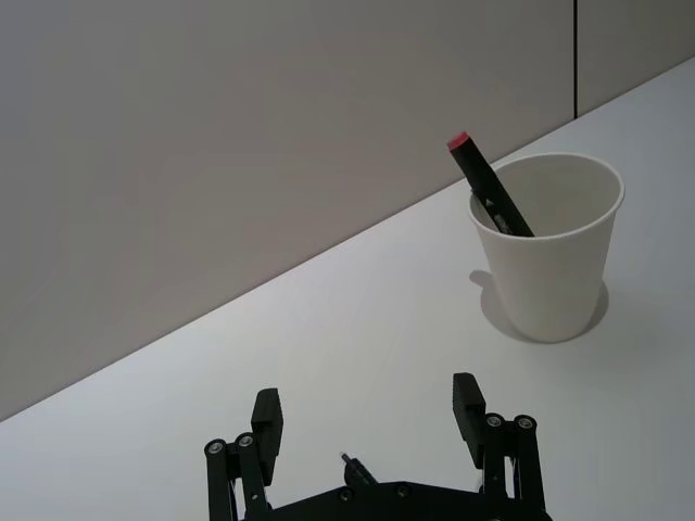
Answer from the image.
distance from the spot at pixel (74, 86) to the spot at pixel (648, 464) (millimetres) ... 444
deeper of the spot at pixel (243, 39) and the cup at (550, 254) ... spot at pixel (243, 39)
nearest to cam (the spot at pixel (85, 23)|the spot at pixel (442, 148)) ... spot at pixel (85, 23)
the spot at pixel (648, 464) z-depth (millimetres) ... 231
the spot at pixel (74, 86) depth (millimetres) ... 312
Euclidean distance the cup at (550, 254) to the spot at pixel (509, 504) (millimetres) ... 151
the spot at pixel (509, 504) range from camera (millimetres) ... 120
estimated depth of the spot at pixel (257, 91) (millimetres) ... 363
